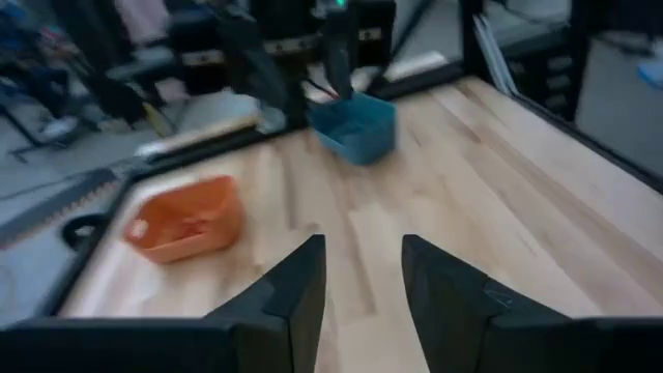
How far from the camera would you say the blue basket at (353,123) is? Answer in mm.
622 millimetres

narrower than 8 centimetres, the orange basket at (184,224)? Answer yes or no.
no

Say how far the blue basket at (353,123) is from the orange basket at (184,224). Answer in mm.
336 millimetres

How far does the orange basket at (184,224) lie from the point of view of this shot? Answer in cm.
51.6 centimetres

